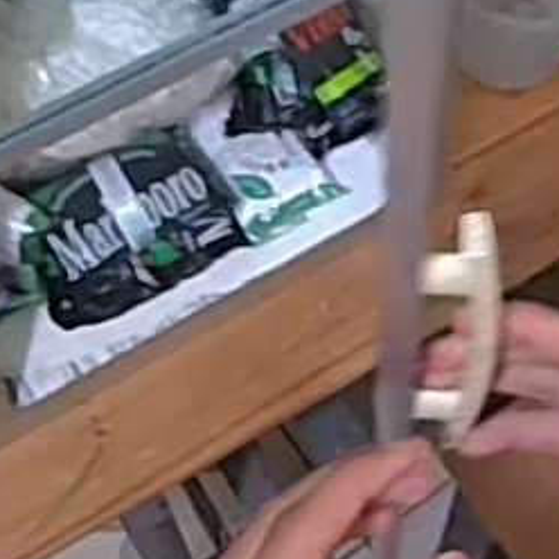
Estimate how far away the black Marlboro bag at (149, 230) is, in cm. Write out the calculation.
Edges: (33, 274), (224, 179)
Actual span: about 13.7 cm
Span in the image = sqrt((224 - 33)^2 + (274 - 179)^2) = 213 px
Focal length: about 1310 px
Distance from the camera = focal length * actual span / span in the image = 1310 * 13.7 / 213 = 84.3 cm
